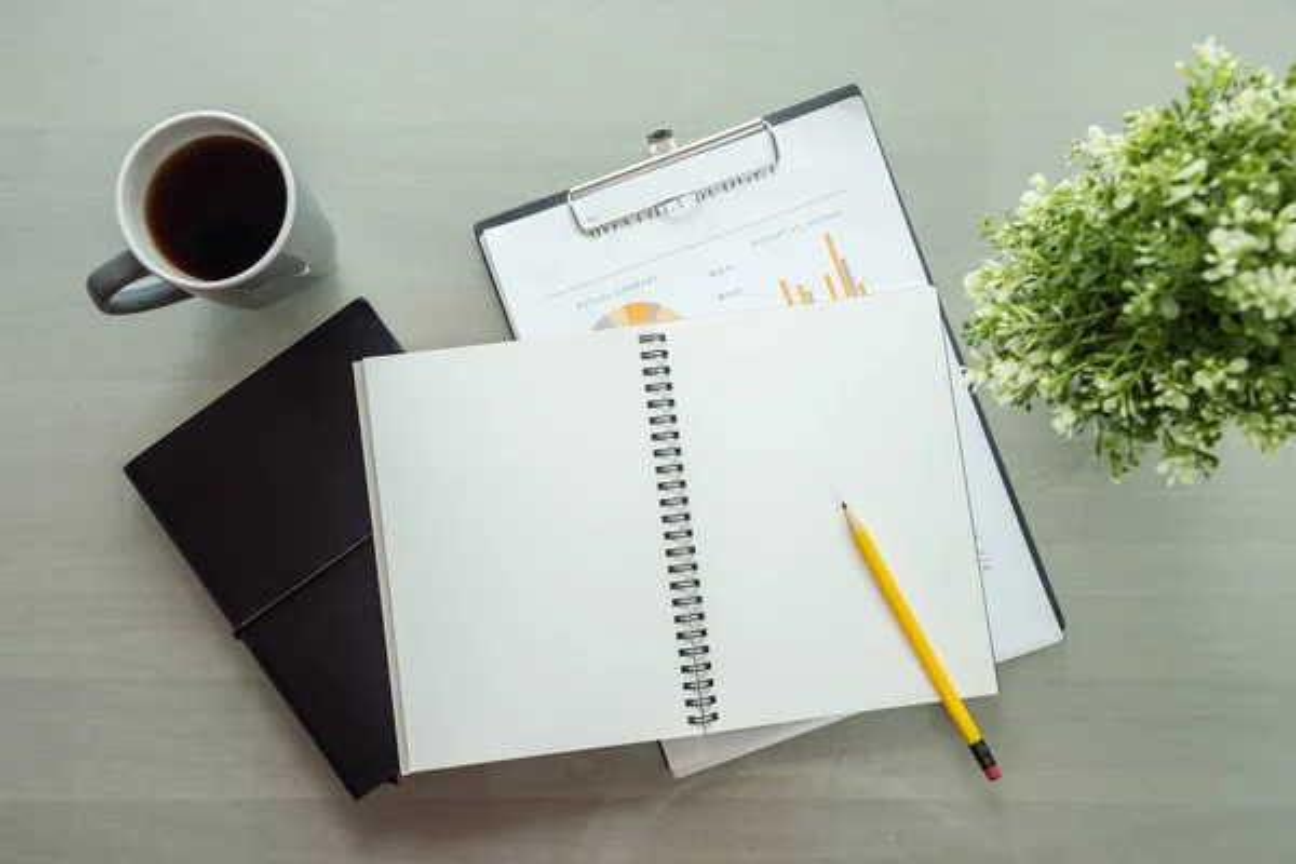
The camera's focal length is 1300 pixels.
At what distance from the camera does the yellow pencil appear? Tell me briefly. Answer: Looks like 28.0 inches.
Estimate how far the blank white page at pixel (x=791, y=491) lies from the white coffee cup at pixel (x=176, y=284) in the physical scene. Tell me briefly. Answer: Just about 13.6 inches.
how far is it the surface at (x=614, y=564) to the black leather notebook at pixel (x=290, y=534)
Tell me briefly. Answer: Around 7.7 inches, point to point.
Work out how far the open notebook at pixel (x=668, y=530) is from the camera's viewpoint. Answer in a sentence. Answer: The camera is 28.2 inches from the open notebook at pixel (x=668, y=530).
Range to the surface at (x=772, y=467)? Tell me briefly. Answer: About 28.4 inches from the camera.
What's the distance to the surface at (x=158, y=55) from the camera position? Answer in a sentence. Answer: It's 30.5 inches away.
